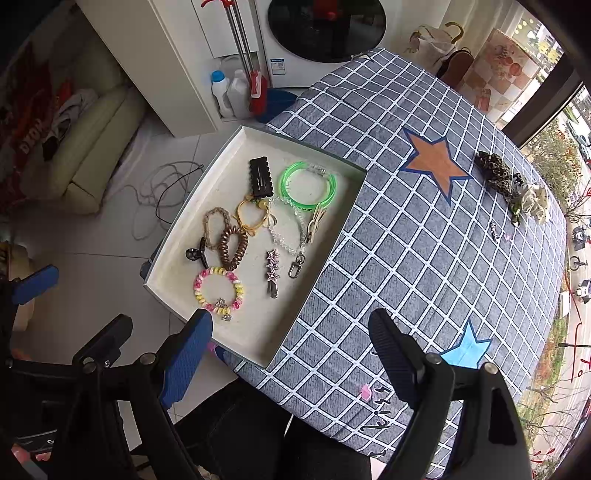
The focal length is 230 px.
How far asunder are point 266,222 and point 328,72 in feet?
3.468

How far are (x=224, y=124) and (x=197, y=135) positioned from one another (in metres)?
0.159

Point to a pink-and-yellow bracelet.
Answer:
[218, 288]

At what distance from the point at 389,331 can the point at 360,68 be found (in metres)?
0.547

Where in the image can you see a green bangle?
[308,183]

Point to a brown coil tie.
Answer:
(231, 247)

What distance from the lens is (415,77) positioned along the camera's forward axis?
0.370 metres

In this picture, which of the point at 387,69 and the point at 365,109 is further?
the point at 387,69

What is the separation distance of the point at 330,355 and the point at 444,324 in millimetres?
181

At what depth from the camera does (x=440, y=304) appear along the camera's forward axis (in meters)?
0.276

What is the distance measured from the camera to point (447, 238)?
29.3 centimetres

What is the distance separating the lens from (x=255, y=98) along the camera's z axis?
32.18 inches

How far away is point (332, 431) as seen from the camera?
252mm

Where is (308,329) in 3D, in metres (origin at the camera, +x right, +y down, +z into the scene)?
(0.026, 0.102, 0.286)

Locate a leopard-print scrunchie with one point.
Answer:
(496, 174)

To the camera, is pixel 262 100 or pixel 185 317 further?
pixel 262 100

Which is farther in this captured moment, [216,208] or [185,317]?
[216,208]

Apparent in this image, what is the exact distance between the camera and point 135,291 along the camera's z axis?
90.0 centimetres

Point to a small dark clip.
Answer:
(494, 231)

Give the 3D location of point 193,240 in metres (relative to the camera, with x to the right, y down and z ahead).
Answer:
(-0.143, -0.017, 0.319)

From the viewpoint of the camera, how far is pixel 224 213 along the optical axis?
1.032ft

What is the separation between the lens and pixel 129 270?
922mm

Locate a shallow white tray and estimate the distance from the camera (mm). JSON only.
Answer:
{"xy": [196, 207], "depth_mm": 323}
